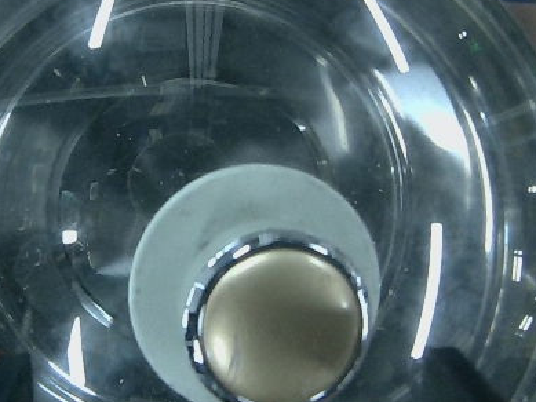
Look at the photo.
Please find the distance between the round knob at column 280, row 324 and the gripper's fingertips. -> about 2.3 cm
